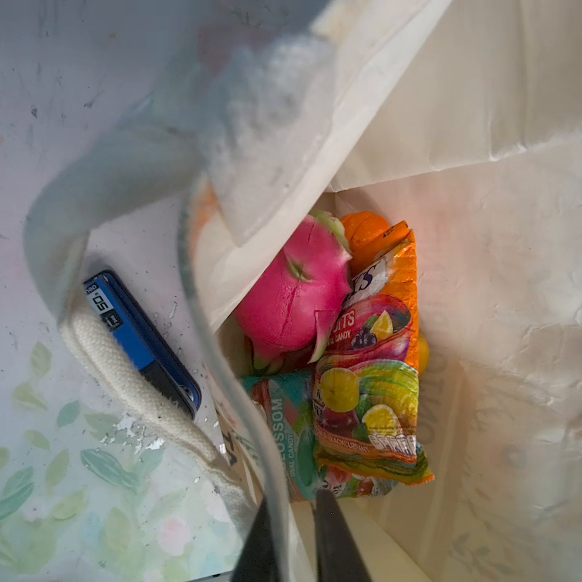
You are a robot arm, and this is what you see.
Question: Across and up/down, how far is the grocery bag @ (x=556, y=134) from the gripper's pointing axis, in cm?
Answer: Right by 8.9 centimetres / up by 9.0 centimetres.

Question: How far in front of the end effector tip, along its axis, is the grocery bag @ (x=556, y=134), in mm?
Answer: About 61 millimetres.

